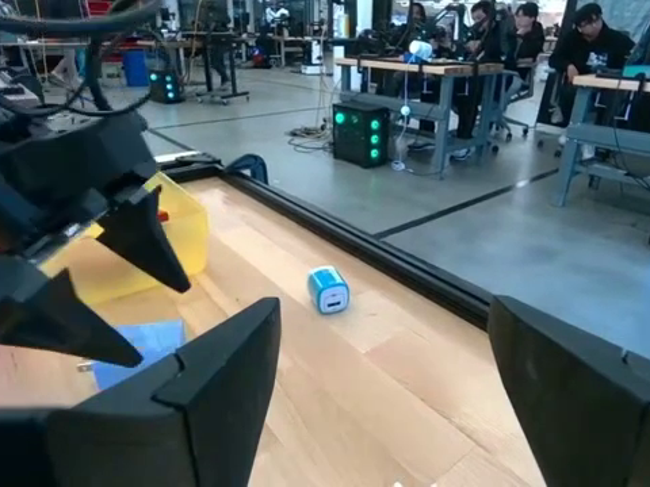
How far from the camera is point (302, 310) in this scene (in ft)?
1.318

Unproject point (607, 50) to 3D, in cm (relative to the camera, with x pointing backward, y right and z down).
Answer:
(-245.8, 165.2, -112.9)

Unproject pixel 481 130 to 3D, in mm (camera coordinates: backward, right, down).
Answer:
(-3428, 1247, -900)

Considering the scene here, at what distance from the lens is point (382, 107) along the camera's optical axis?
3.427 m

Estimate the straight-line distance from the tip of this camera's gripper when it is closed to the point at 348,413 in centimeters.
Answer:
20.7

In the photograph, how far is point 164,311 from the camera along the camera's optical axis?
1.326 ft

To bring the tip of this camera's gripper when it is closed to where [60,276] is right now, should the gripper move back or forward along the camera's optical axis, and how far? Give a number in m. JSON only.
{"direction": "forward", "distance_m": 0.123}

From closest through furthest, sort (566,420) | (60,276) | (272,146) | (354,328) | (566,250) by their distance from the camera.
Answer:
1. (566,420)
2. (60,276)
3. (354,328)
4. (566,250)
5. (272,146)

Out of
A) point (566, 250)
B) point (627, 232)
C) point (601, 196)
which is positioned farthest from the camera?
point (601, 196)

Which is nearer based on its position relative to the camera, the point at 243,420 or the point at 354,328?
the point at 243,420

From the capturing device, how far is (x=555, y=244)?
7.528 ft

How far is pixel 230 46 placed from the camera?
5.081 meters

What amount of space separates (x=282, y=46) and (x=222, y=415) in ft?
19.334

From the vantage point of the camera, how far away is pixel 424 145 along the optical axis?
368.0 cm

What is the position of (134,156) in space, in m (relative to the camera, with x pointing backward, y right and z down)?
(-0.259, -0.109, -0.050)

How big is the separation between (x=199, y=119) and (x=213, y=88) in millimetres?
845

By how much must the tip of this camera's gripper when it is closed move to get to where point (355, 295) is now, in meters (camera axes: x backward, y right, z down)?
(-0.312, 0.013, 0.032)

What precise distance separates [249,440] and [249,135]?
176.37 inches

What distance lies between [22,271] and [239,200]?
448 mm

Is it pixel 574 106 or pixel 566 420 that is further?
pixel 574 106

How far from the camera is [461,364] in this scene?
13.03 inches

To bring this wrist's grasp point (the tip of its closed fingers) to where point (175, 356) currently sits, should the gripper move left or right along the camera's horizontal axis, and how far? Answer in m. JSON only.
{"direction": "left", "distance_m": 0.042}

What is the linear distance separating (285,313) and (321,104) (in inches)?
199.52

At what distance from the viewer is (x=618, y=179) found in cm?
265.0

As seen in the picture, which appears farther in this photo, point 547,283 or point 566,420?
point 547,283

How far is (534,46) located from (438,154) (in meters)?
1.486

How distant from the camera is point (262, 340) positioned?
0.090m
